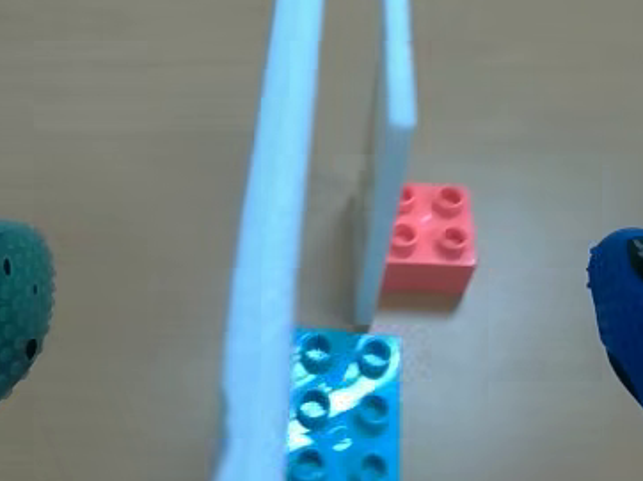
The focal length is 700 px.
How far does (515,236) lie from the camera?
0.27 metres

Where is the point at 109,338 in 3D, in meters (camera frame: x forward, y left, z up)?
(0.231, 0.068, -0.031)

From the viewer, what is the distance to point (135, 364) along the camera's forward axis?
22.7 cm

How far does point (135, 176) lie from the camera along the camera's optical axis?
10.47 inches

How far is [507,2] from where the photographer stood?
1.126 feet

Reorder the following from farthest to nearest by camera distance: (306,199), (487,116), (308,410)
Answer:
(487,116) → (306,199) → (308,410)

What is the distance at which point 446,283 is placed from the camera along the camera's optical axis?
9.39 inches

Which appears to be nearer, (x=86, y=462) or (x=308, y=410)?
(x=308, y=410)

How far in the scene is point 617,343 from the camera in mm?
105

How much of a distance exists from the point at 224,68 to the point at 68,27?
0.226 ft

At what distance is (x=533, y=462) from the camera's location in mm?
218

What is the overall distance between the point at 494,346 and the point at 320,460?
0.286 feet

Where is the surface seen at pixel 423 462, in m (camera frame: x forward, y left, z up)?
(0.216, -0.032, -0.069)

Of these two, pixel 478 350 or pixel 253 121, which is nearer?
pixel 478 350

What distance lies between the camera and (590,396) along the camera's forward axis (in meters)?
0.23

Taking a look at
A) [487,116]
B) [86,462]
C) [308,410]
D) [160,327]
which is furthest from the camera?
[487,116]

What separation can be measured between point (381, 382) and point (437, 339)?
5.1cm

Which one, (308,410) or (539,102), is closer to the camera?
(308,410)

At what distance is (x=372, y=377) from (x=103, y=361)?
0.290 feet

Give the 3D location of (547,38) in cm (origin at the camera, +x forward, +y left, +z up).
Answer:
(33.2, -11.1, 10.0)

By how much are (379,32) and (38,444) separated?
0.22m

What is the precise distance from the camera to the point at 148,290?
24.1 cm
